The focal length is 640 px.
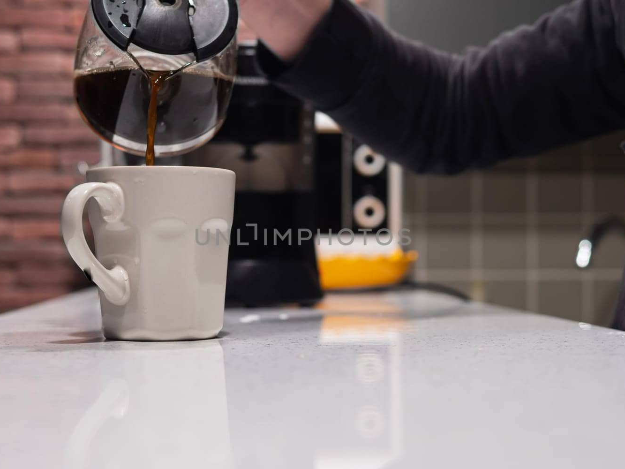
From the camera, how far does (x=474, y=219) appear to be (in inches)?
73.8

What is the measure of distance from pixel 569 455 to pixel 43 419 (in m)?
0.20

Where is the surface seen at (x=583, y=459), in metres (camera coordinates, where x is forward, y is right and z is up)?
(0.21, 0.09, -0.07)

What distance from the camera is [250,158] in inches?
32.2

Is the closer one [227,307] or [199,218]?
[199,218]

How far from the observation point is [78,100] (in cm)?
51

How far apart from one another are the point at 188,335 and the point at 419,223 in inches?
58.0

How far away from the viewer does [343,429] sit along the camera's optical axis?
0.24m

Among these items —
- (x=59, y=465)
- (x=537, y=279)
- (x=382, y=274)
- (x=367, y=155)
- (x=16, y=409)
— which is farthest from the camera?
(x=537, y=279)

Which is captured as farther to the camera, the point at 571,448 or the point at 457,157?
the point at 457,157

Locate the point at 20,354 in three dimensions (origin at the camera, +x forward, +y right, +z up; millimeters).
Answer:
(397, -184, -75)

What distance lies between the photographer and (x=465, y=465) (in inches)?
8.0

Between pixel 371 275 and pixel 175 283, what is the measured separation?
25.7 inches

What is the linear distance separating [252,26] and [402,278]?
624mm

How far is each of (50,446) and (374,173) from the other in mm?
1104

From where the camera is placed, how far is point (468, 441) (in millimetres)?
226

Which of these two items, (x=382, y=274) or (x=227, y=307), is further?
(x=382, y=274)

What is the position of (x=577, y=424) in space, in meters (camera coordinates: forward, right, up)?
(0.25, 0.10, -0.07)

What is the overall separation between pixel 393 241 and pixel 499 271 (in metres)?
0.75

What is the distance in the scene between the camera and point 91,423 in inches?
9.6

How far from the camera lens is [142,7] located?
1.40 feet

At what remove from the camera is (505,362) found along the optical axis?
0.37m

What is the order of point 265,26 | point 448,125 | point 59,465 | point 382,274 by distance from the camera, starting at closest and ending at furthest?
1. point 59,465
2. point 265,26
3. point 448,125
4. point 382,274
